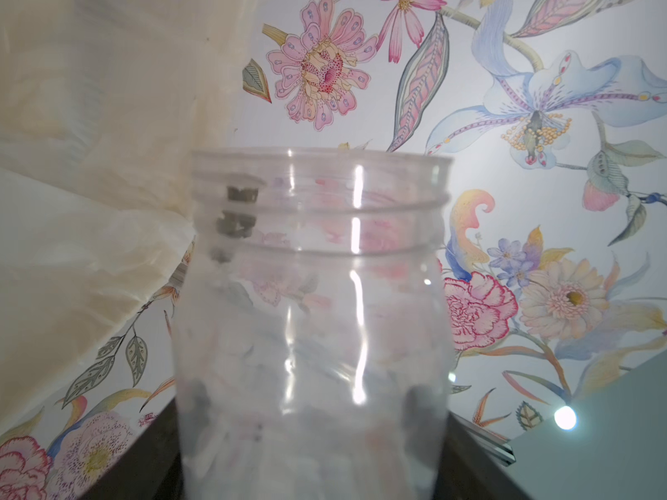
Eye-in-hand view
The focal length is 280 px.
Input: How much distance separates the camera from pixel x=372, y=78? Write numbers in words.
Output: Thirty-nine centimetres
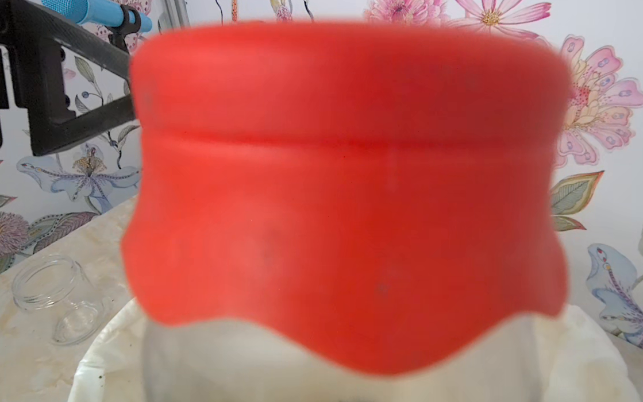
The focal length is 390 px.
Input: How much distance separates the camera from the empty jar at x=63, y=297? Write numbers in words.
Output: Sixty-three centimetres
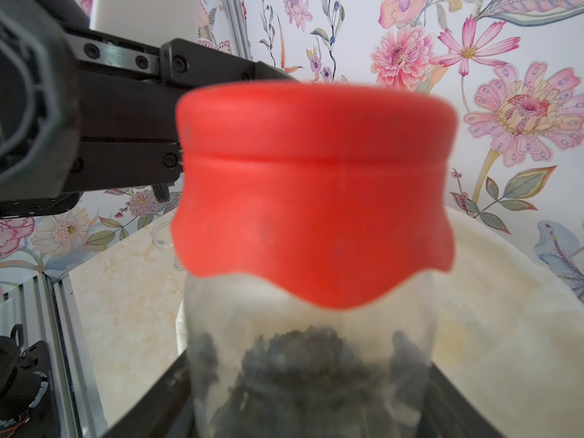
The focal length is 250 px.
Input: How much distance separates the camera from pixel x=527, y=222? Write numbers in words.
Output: Forty-three centimetres
